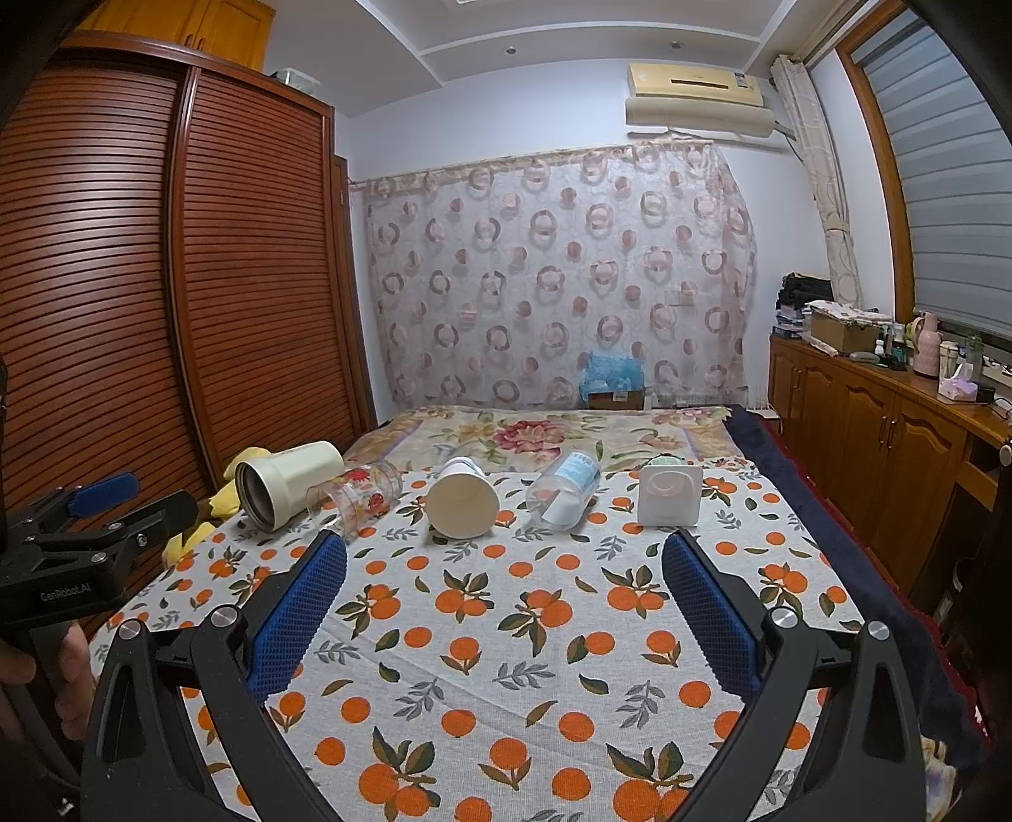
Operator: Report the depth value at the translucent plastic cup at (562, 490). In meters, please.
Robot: 0.36 m
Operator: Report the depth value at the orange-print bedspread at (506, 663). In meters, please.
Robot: 0.23 m
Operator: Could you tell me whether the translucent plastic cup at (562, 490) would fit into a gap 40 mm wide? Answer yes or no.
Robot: no
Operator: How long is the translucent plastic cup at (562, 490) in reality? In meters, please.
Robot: 0.09 m
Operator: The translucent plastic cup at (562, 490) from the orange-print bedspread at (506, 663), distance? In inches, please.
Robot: 7 in
